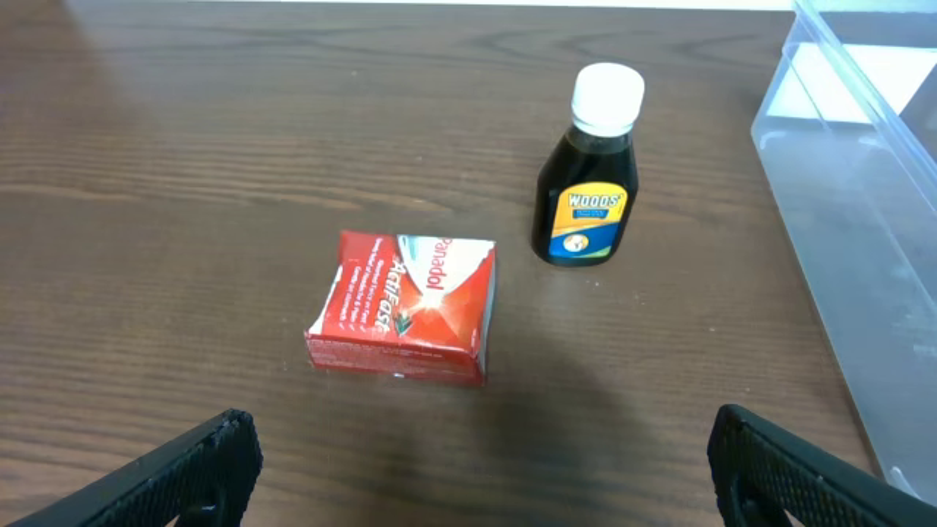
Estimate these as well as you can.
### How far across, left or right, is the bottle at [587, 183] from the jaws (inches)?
About 2.3 inches right, I think.

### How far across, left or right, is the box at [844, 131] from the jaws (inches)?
About 7.7 inches right, I think.

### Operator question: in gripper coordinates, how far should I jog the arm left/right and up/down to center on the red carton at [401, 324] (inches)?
It's 1.3 inches left and 1.9 inches down.

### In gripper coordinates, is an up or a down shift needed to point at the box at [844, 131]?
Move the gripper up.

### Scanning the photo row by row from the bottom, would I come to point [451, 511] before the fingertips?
Yes.

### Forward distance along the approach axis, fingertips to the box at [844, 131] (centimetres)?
Around 18.4 centimetres forward.

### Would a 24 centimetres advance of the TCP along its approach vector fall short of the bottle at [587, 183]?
No.

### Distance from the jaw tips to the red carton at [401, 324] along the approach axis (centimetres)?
Looks like 11.3 centimetres.

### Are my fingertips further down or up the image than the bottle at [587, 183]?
The fingertips are further down in the image.

